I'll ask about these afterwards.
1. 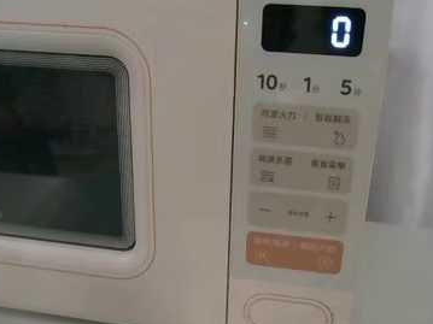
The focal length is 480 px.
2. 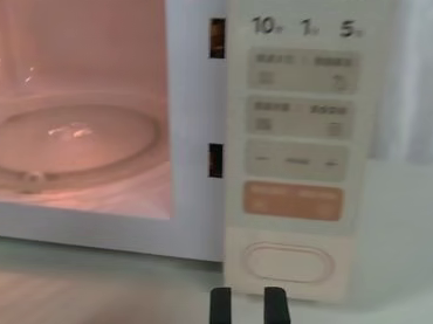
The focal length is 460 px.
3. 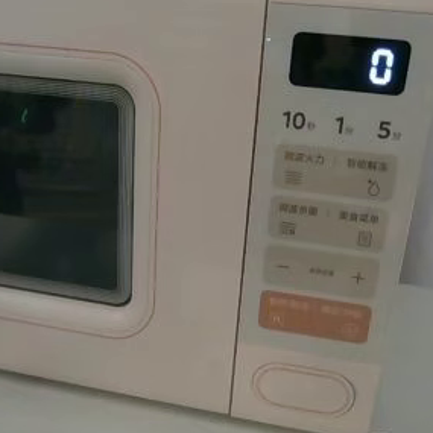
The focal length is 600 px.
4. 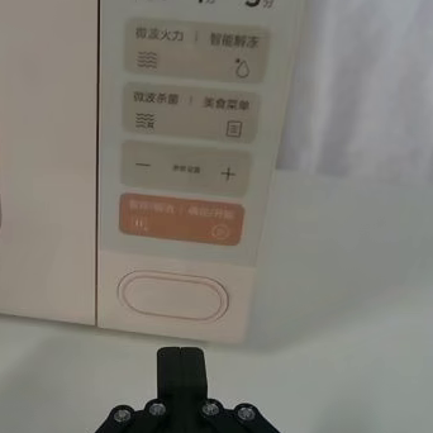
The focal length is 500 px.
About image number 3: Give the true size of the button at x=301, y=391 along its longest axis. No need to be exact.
6 cm

